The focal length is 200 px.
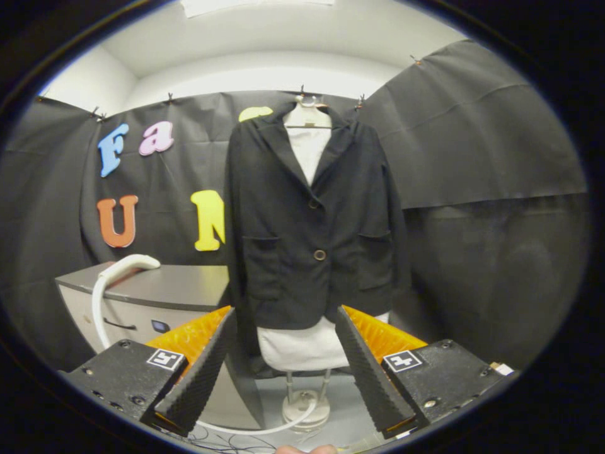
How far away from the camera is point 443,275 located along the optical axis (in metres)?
0.542

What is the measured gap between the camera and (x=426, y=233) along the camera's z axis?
0.623m

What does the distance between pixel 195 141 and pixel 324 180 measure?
766mm

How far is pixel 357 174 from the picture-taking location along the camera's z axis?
1.438 ft

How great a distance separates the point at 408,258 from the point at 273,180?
15.36 inches

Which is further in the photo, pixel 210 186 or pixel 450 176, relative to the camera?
pixel 210 186

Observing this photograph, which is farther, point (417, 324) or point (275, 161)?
point (417, 324)

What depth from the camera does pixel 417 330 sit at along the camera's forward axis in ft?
2.062

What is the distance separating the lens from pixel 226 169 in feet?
1.503

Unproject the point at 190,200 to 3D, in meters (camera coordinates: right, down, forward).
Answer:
(-0.507, -0.139, 0.814)

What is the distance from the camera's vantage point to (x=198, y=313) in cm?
29.0

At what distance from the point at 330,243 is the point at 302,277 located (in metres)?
0.099

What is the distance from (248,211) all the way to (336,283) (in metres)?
0.256

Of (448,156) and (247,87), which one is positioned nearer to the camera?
(448,156)

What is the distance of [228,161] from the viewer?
45.6cm

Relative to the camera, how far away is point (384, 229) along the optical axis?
1.421 ft

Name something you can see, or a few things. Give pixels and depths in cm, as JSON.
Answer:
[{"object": "worktop", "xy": [179, 287], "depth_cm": 36.2}]

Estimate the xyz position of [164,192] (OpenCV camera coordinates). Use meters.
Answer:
(-0.645, -0.190, 0.781)
